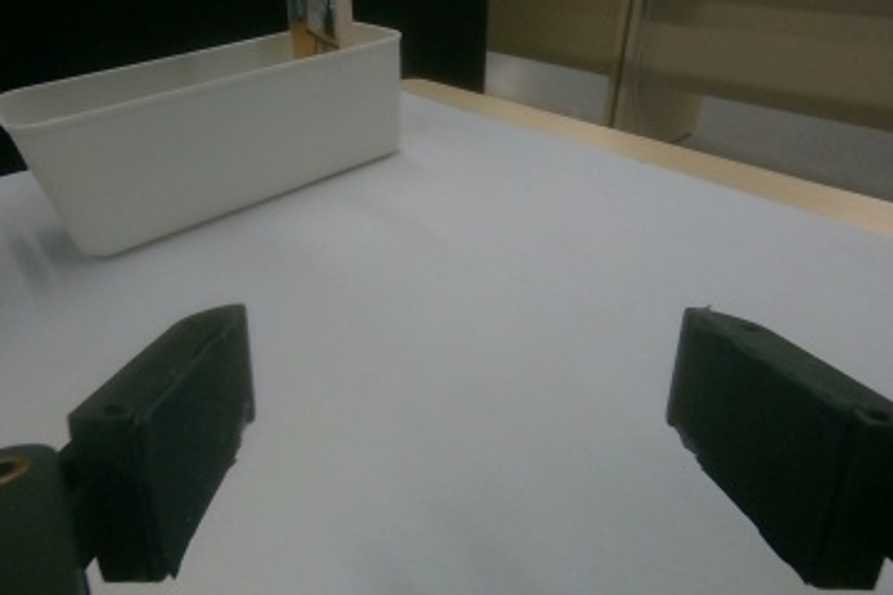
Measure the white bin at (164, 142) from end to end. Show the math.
Real size ≈ 25.8 cm
Opposite edges: (37, 177), (398, 100)
Size in the image = √((398 - 37)² + (177 - 100)²) = 369 px
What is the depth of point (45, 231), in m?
0.395
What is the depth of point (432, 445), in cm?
22.7
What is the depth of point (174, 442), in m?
0.069
